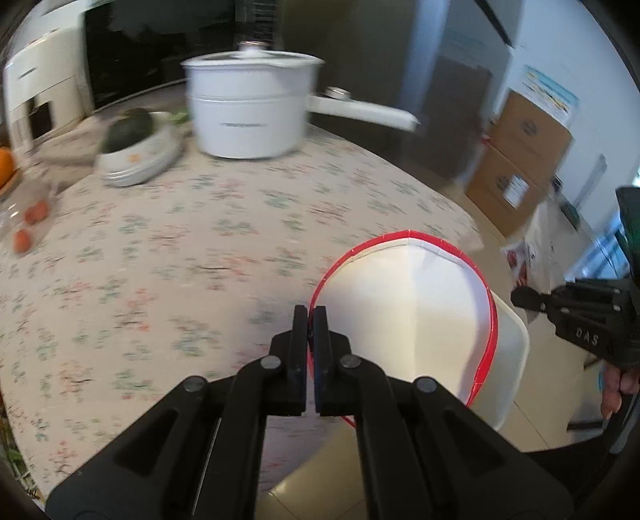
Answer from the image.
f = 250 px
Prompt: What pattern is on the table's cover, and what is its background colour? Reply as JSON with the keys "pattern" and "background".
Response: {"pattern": "small floral or leafy print", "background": "cream"}

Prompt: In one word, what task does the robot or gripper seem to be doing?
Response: Grasping

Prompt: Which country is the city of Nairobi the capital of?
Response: Nairobi is the capital of Kenya.

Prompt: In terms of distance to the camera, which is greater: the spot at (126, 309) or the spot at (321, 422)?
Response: the spot at (126, 309)

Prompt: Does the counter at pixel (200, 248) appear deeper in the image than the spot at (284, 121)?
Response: no

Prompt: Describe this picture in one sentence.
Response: A black gripper reaches toward a white, red-rimmed object at the edge of a table with a patterned cover, with a white lidded pot, bowls and cardboard boxes in the background.

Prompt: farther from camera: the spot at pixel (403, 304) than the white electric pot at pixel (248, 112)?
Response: no

